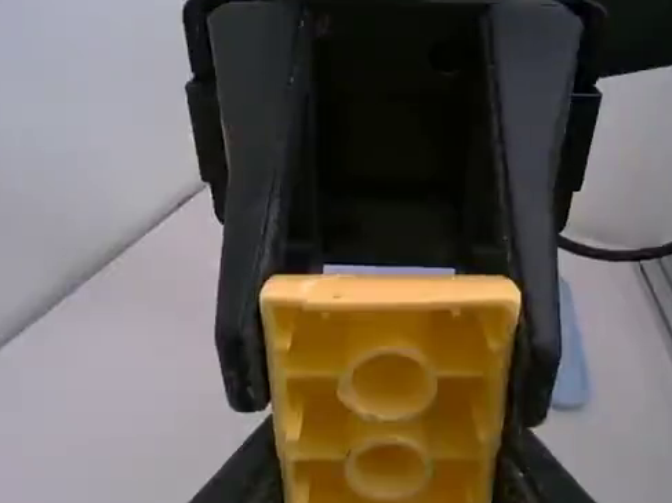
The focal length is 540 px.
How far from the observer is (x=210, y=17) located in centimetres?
10.9

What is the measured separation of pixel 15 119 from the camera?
1.557ft

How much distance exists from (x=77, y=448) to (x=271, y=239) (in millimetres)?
426

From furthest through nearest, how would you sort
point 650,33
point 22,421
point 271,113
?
1. point 22,421
2. point 650,33
3. point 271,113

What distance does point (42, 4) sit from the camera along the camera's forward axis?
0.47 meters

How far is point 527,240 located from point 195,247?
2.116 ft

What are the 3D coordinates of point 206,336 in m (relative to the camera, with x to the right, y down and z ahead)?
(-0.128, 0.085, 0.553)

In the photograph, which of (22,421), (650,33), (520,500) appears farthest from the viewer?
(22,421)

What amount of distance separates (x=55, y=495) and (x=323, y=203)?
366 millimetres

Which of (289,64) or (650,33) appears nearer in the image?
(289,64)

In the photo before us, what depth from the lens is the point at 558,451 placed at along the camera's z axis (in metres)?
0.49

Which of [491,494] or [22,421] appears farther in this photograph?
[22,421]

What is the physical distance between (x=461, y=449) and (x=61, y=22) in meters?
0.54

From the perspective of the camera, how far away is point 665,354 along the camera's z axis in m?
0.64

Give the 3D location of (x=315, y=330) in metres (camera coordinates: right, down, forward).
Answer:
(-0.002, 0.010, 0.069)

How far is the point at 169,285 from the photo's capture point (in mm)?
613

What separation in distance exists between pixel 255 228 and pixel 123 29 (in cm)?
57.9

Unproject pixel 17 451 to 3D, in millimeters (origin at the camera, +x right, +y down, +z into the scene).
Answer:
(-233, 147, 420)

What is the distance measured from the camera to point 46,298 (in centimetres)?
56.9

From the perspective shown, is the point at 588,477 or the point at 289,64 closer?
the point at 289,64

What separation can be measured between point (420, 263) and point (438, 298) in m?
0.08

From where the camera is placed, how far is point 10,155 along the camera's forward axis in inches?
18.83

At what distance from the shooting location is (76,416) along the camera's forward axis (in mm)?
453
